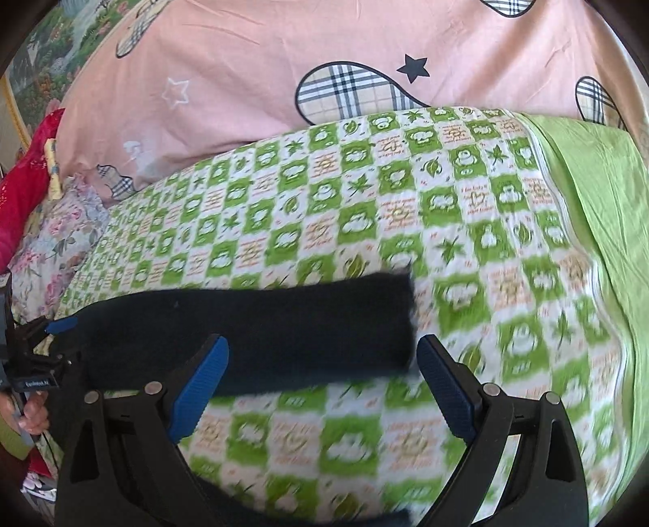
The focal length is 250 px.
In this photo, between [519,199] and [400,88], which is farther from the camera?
[400,88]

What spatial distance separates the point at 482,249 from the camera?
17.8cm

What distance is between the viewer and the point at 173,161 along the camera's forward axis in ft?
1.228

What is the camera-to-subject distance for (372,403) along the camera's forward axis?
14.7cm

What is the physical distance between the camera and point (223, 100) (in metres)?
0.298

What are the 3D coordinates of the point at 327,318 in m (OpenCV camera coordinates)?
(0.005, 0.038, 0.179)

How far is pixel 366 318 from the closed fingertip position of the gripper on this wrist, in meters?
0.047

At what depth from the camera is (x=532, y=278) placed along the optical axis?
0.484 ft

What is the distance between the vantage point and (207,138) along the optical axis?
0.342m

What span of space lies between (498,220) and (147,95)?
1.739 ft

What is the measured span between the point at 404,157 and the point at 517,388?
0.805ft

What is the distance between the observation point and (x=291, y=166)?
0.301 m

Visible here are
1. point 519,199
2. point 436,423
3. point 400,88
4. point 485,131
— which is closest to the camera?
point 436,423

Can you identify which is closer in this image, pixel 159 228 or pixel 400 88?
pixel 400 88

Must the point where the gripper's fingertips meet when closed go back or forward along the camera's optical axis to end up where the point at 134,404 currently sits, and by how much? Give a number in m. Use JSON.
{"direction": "back", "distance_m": 0.075}

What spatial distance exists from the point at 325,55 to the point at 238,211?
0.249 m

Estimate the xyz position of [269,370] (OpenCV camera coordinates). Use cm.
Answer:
(-3.9, 7.7, 17.1)

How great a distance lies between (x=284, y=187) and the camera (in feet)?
0.964

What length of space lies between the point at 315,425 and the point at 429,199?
0.218m

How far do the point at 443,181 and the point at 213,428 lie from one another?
31.8cm

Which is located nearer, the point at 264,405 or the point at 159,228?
the point at 264,405

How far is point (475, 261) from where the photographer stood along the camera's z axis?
0.175m

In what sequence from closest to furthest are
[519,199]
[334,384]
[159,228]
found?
[334,384] < [519,199] < [159,228]

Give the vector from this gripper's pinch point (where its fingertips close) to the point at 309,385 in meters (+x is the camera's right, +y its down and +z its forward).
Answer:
(-0.010, 0.050, 0.038)

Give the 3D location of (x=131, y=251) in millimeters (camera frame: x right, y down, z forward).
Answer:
(-333, -27, 346)

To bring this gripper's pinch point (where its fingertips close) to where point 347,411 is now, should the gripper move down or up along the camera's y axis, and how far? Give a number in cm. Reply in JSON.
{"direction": "down", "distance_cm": 6.2}

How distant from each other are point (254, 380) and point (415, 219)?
0.638 ft
